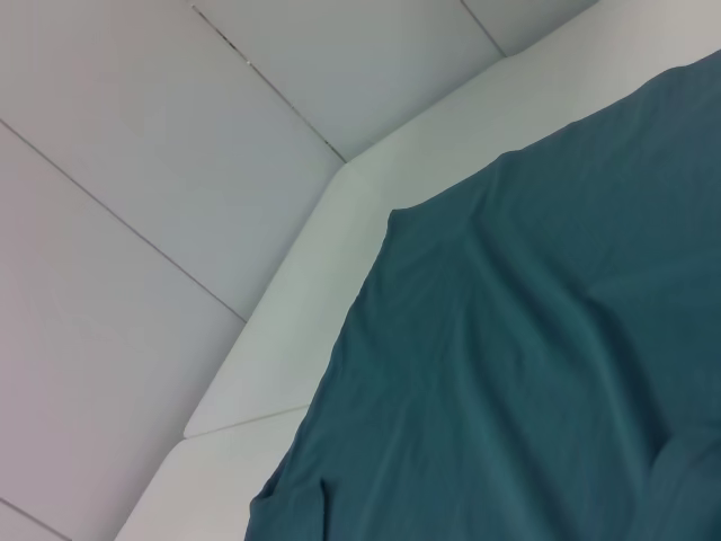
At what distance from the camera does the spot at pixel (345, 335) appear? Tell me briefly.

The camera is 75.6 cm from the spot at pixel (345, 335).

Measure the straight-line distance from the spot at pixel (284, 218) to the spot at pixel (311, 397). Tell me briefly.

About 54.5 cm apart.

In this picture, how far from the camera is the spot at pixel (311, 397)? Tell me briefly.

Maybe 73.0 cm.

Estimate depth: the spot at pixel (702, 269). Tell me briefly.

It's about 42.3 cm away.

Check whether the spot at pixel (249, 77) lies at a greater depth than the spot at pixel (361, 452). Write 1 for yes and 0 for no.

1

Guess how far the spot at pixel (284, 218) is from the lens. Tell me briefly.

It's roughly 121.6 cm from the lens.

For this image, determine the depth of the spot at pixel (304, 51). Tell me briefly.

About 115.1 cm from the camera.

